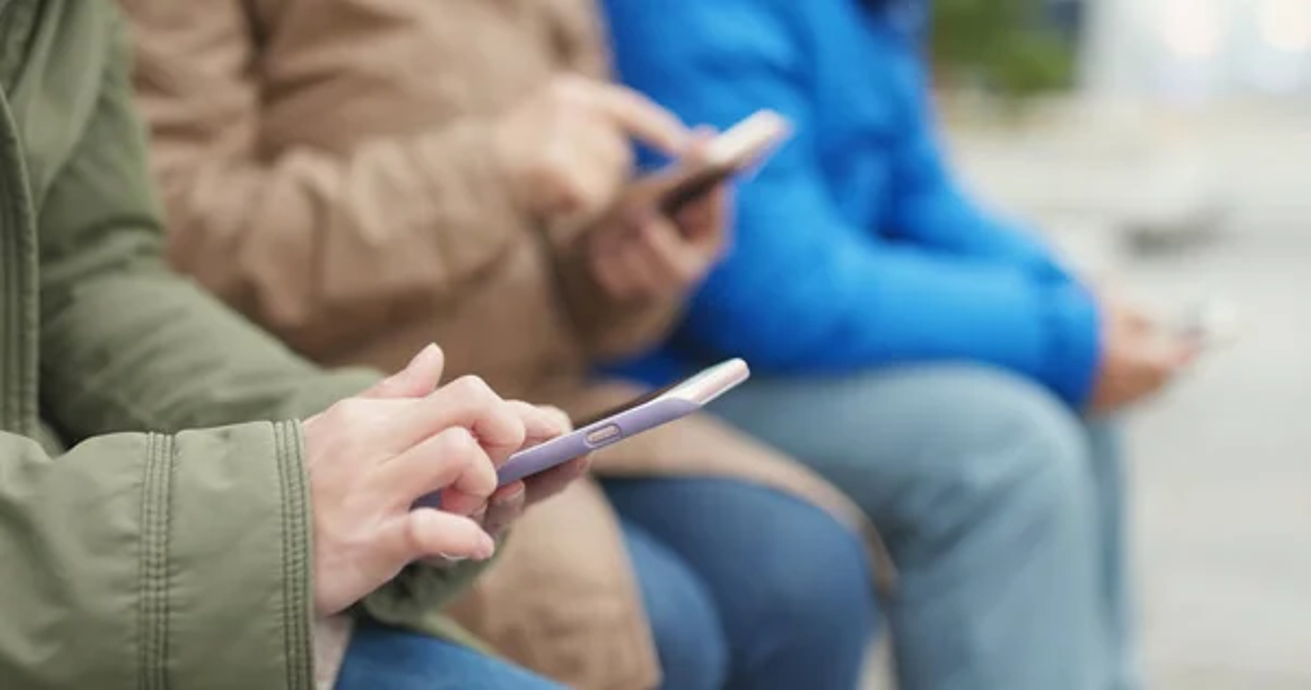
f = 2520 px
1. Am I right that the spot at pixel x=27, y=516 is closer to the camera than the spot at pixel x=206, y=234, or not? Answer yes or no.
yes
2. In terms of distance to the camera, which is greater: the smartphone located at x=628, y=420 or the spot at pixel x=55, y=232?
the spot at pixel x=55, y=232
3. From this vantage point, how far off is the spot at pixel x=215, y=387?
1.3 m
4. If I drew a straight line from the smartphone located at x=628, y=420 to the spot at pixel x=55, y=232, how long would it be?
0.4 m
